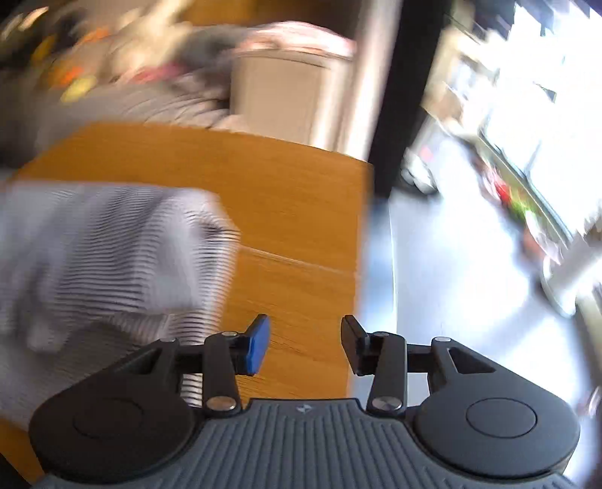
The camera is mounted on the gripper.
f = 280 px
Q: How far does the camera sit from the spot at pixel 279,66, in cm? Roughly is fine. Number only.
A: 61
Q: How far does the camera sit from the spot at pixel 241,276, in cm? Roughly is fine. Number only.
A: 25
Q: How far does the camera sit from the spot at pixel 442,306, in cm? Roughly is fine. Number only.
A: 96
Q: How far does the camera sit from the spot at pixel 388,237, in cm? Roughly is fine. Number only.
A: 113
Q: How far does the camera sit from the spot at pixel 412,276, in cm? Roughly is fine. Number only.
A: 105
